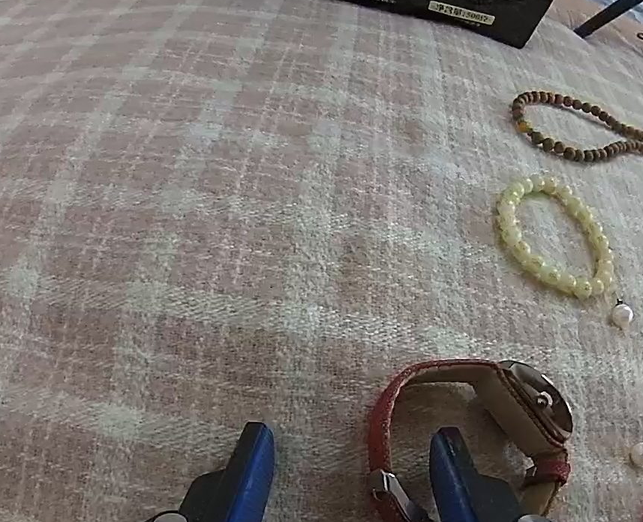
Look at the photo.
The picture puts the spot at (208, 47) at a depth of 0.222 m.
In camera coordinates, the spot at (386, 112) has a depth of 0.207 m.
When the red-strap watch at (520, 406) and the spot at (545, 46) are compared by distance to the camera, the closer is the red-strap watch at (520, 406).
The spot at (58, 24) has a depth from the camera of 0.232 m.
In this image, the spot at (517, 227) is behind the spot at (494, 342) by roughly 0.032 m.
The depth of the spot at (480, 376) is 0.123 m.
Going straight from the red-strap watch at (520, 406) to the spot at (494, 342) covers 0.032 m.
